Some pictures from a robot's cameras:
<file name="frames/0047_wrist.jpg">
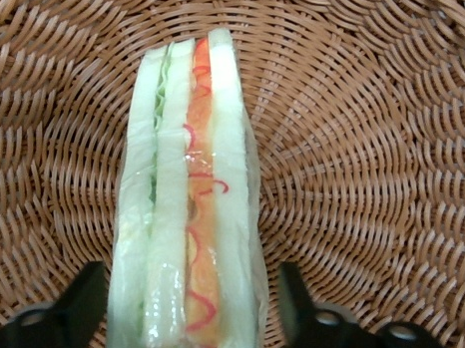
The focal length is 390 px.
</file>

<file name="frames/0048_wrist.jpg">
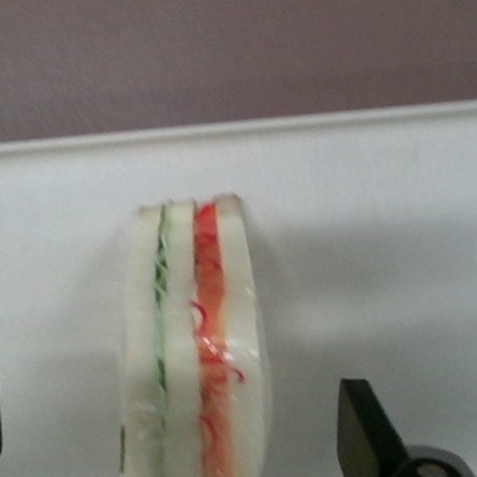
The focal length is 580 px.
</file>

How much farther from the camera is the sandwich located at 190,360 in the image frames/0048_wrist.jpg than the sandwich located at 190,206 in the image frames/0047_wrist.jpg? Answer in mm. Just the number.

49

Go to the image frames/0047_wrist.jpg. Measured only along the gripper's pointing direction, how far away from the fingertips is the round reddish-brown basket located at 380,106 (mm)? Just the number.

59

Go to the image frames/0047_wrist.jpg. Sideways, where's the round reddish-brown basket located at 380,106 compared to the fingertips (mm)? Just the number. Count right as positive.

99

